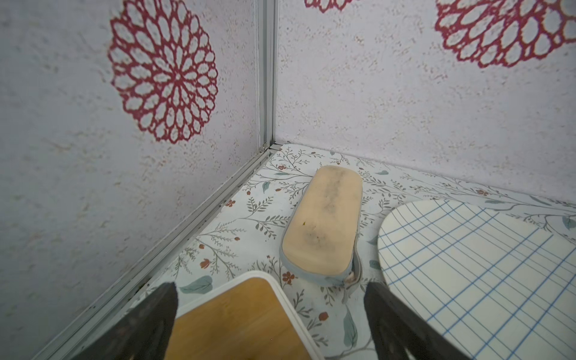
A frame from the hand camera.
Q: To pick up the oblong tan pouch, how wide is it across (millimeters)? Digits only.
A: 79
